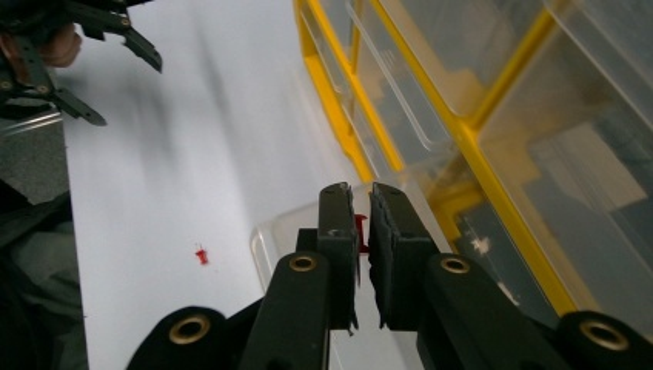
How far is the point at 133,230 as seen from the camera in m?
0.354

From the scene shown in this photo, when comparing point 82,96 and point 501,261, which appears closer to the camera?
point 501,261

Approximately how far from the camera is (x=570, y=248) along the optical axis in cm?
11.8

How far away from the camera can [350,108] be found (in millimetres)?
293

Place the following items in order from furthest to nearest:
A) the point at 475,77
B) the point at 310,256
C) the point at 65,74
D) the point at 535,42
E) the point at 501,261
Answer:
the point at 65,74
the point at 501,261
the point at 475,77
the point at 535,42
the point at 310,256

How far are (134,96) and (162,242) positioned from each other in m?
0.204

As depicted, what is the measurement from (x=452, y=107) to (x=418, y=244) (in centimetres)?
9.1

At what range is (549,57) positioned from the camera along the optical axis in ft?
0.336

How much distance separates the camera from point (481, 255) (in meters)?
0.223

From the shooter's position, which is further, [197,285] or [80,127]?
[80,127]

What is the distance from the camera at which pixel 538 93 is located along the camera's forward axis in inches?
4.33

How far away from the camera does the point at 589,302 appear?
4.51 inches

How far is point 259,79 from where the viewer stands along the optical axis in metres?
0.432

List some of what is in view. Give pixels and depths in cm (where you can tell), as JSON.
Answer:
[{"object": "red pin", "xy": [359, 232]}, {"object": "pulled-out drawer", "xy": [288, 227], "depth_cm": 14.9}]

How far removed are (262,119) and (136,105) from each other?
16.4 cm

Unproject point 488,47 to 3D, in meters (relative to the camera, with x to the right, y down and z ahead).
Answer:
(0.058, -0.049, 0.119)

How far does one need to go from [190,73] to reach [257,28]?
114mm

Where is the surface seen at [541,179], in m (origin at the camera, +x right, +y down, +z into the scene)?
(0.079, -0.002, 0.122)
